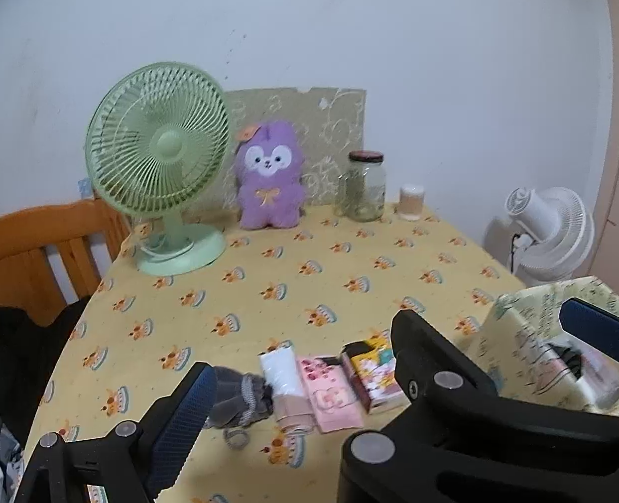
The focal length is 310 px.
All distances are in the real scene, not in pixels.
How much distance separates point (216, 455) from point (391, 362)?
18.2cm

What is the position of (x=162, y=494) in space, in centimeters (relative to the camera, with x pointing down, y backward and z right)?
(19.0, -16.7, -12.4)

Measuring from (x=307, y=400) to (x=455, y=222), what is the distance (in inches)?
29.63

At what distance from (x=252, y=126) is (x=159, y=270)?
1.134ft

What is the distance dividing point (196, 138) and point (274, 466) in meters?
0.395

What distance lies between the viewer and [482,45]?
0.586 meters

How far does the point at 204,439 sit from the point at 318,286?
0.263 metres

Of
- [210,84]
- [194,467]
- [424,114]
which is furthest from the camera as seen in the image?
[424,114]

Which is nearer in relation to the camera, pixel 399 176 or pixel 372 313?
pixel 372 313

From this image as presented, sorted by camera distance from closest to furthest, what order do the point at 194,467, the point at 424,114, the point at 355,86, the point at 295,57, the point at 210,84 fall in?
1. the point at 194,467
2. the point at 210,84
3. the point at 295,57
4. the point at 355,86
5. the point at 424,114

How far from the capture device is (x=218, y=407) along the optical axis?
0.223 metres

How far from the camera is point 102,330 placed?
34.3 cm

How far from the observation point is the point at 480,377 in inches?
2.46

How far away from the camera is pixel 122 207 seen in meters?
0.363

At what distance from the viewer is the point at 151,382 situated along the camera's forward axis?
27.5cm

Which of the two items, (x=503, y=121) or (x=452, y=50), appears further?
(x=503, y=121)

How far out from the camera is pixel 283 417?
231 millimetres

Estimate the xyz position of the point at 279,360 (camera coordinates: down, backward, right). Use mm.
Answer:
(105, -283, -30)

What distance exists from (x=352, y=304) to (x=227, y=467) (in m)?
0.255

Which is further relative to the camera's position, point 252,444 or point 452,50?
point 452,50

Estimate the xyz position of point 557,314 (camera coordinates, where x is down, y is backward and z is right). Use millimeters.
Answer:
(64, -261, 283)

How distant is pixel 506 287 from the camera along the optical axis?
1.361ft

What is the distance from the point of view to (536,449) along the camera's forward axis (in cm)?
4.0
